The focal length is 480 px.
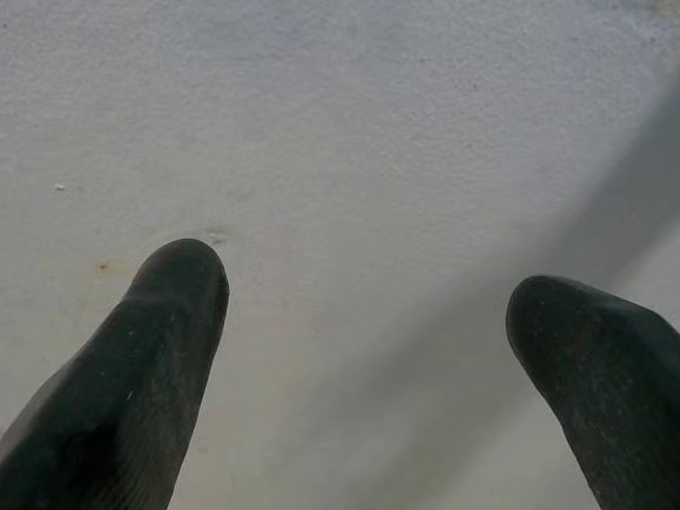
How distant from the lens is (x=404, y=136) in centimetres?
24.2

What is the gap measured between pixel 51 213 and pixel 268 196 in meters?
0.121

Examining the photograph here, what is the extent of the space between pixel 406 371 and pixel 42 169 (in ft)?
0.889

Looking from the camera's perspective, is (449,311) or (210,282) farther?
(449,311)

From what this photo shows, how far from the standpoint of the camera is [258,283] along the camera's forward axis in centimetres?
30.3

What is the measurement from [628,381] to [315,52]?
190 mm

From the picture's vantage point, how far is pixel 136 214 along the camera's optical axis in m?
0.267

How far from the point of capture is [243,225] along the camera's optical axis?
0.274m

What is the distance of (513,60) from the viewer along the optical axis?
0.218 metres

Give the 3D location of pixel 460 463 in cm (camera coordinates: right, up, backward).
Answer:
(11.9, -20.6, -47.0)

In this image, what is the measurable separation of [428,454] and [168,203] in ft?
1.116

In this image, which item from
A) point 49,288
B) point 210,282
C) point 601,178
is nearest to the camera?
point 210,282

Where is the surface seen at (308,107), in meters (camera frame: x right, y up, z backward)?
(-0.015, 0.071, -0.230)

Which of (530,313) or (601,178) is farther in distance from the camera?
(601,178)

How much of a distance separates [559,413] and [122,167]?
0.234m

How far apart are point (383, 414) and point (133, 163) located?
279mm

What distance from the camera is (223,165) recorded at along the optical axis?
0.817 feet

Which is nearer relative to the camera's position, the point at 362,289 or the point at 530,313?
the point at 530,313

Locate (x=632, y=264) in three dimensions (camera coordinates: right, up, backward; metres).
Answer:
(0.186, -0.006, -0.301)

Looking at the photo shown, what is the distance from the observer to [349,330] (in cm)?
33.4

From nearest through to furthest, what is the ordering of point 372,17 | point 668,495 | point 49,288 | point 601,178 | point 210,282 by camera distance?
point 668,495
point 210,282
point 372,17
point 601,178
point 49,288

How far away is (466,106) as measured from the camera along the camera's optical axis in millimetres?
232

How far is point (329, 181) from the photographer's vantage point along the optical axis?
0.845 feet
